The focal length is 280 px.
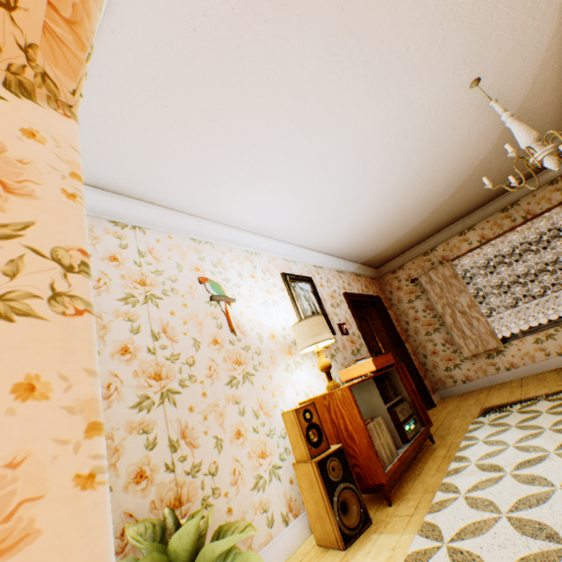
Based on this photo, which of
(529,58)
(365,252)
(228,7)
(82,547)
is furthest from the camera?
(365,252)

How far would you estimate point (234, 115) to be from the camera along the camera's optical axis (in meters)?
2.29

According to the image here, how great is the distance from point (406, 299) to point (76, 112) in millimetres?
6810

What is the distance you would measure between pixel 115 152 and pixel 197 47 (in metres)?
1.01

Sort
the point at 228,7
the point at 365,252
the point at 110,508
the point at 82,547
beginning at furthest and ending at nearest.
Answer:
the point at 365,252 → the point at 228,7 → the point at 110,508 → the point at 82,547

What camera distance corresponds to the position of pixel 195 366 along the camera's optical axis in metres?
2.40

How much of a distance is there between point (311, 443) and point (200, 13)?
122 inches

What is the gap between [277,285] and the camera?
3.86 m

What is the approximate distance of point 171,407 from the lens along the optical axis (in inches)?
82.7

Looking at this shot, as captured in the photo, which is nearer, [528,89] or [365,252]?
[528,89]

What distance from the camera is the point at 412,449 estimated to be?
9.44ft

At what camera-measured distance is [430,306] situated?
632cm

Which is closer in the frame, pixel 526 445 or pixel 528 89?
pixel 526 445

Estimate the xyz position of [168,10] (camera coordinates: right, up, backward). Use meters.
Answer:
(-0.65, 1.55, -1.61)

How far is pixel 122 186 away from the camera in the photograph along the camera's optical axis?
2.54 m

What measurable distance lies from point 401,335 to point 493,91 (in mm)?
4659

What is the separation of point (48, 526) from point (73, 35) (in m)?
1.47

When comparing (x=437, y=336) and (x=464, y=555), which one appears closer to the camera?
(x=464, y=555)

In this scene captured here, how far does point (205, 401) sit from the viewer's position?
90.7 inches

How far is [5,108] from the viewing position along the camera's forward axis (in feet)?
3.01

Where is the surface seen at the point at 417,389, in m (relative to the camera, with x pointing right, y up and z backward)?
(2.71, -2.15, -5.58)

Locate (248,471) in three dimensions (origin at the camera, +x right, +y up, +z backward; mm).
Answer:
(-266, -1533, -2266)

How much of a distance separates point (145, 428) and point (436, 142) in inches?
166
